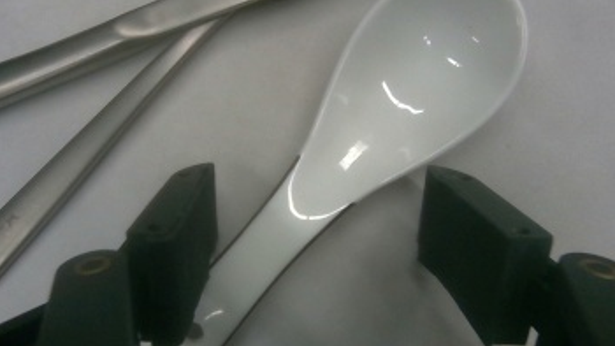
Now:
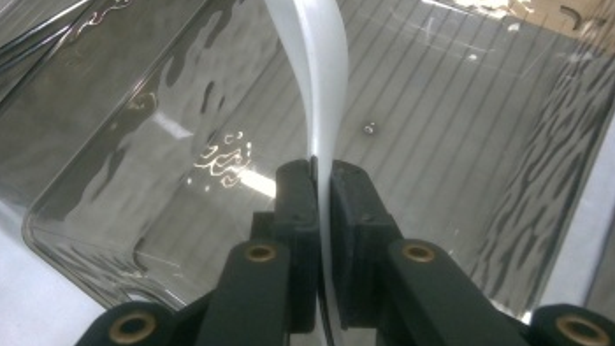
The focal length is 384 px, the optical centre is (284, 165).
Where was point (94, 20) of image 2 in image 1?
out of view
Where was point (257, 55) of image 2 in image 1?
out of view
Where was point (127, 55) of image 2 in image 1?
out of view
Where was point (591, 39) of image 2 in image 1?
out of view
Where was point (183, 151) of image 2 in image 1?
out of view
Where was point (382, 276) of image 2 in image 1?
on the gripper
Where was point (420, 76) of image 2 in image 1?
out of view
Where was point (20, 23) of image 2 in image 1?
out of view
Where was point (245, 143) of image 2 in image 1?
out of view
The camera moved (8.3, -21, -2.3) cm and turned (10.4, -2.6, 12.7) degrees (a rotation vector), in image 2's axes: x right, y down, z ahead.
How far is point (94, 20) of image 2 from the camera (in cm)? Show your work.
Same point in image 1: out of view, so can't triangulate
Estimated depth: about 16.9 cm
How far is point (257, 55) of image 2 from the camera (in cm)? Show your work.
Same point in image 1: out of view, so can't triangulate
Estimated depth: about 21.9 cm
